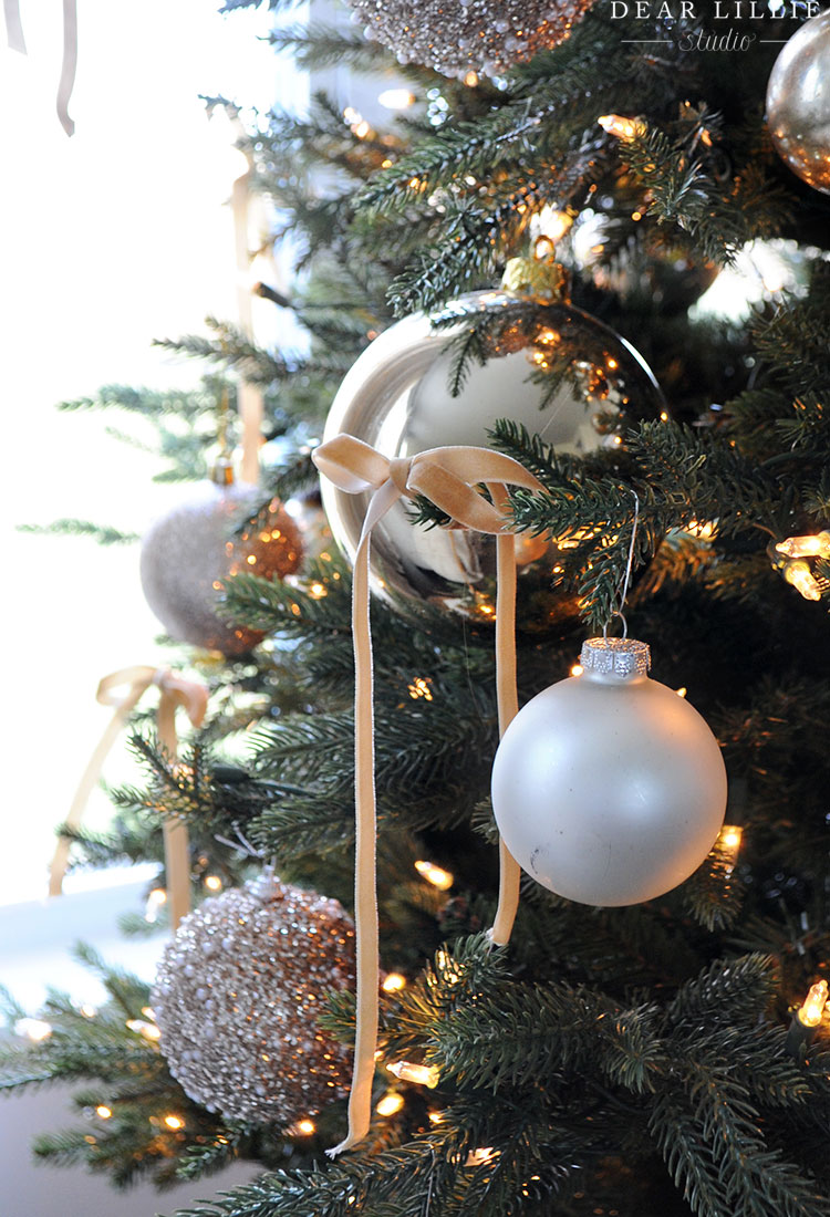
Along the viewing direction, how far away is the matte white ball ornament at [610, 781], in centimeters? It's 45.8 cm away.
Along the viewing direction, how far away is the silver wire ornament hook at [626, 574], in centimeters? It's 47.5 cm away.
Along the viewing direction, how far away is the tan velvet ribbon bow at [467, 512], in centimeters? It's 49.7 cm away.
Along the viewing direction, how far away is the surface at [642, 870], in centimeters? It's 46.5 cm away.
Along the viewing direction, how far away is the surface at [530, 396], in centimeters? It's 52.9 cm away.
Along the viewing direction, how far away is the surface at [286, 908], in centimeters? It's 60.7 cm away.
